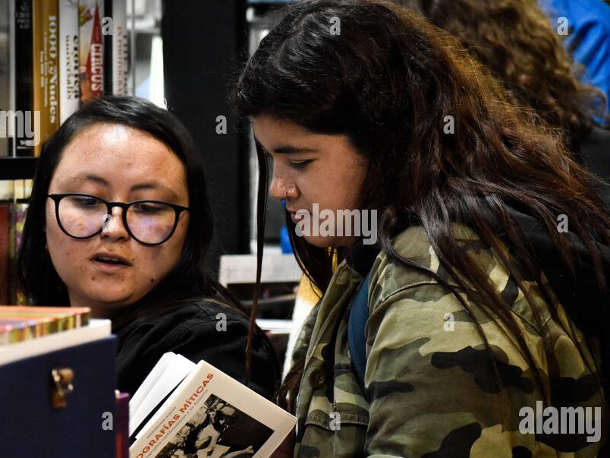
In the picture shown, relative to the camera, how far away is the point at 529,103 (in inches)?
111

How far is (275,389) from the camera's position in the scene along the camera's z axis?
7.57 ft

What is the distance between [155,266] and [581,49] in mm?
1577

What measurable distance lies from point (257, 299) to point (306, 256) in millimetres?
170

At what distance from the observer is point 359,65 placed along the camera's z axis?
1.82 metres

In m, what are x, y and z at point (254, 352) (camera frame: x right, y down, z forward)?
(-0.10, 0.24, 2.29)

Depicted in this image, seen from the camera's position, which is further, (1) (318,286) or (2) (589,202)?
(1) (318,286)

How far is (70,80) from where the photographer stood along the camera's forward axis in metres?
2.88

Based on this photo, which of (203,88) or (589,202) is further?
(203,88)

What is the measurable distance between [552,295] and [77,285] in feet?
3.63

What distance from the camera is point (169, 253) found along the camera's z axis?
2.41 meters

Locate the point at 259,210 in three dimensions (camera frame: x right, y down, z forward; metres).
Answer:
(-0.08, -0.03, 2.13)

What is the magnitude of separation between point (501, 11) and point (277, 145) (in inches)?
51.3

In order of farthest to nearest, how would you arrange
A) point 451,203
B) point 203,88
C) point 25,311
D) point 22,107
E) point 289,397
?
point 203,88 → point 22,107 → point 289,397 → point 451,203 → point 25,311

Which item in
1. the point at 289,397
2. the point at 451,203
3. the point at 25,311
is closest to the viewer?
the point at 25,311

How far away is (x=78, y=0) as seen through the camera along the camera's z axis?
113 inches

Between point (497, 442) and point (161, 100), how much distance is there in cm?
231

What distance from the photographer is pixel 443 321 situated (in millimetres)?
1595

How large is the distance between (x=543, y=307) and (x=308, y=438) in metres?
0.43

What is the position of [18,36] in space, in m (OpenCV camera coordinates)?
(-0.69, -0.46, 2.80)

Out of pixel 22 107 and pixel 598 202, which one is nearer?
pixel 598 202

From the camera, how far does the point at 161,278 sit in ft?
7.94

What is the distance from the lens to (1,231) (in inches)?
109
